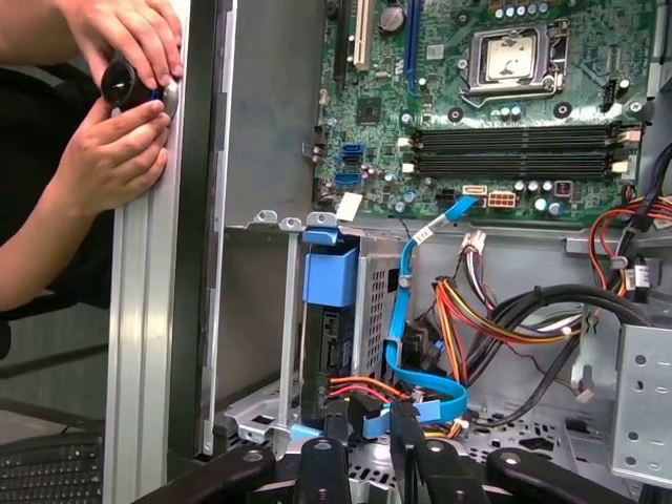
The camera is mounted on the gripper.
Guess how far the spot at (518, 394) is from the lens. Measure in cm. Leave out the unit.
32.5
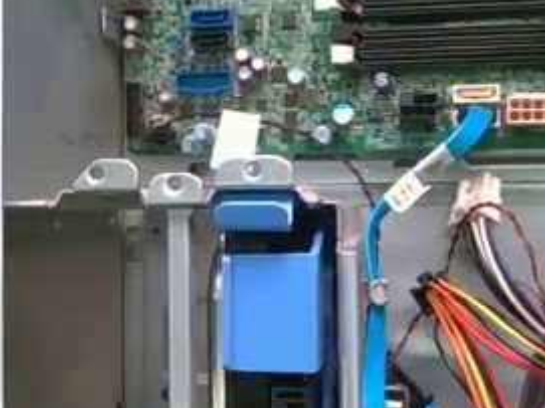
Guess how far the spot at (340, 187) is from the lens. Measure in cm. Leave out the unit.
32.4
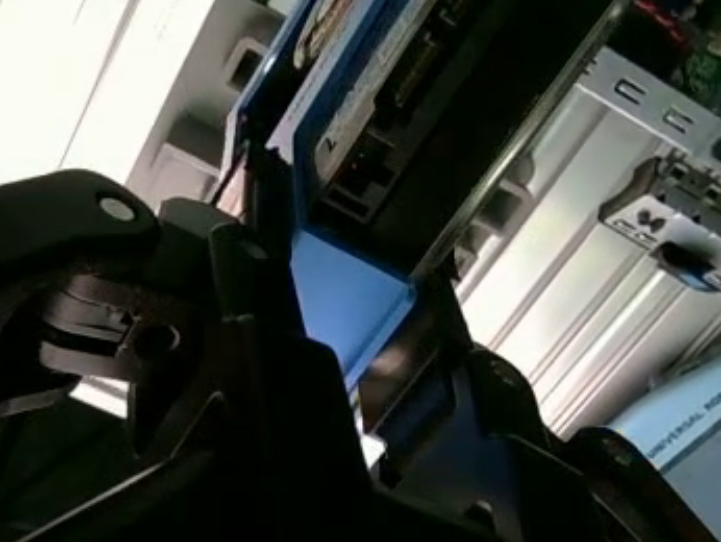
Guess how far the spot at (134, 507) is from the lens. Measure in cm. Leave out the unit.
7.2
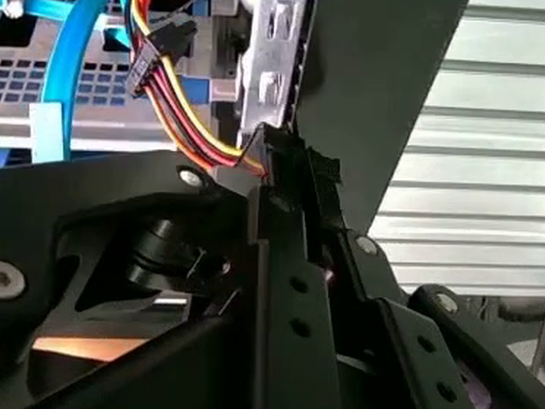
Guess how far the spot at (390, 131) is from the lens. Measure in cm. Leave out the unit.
16.8
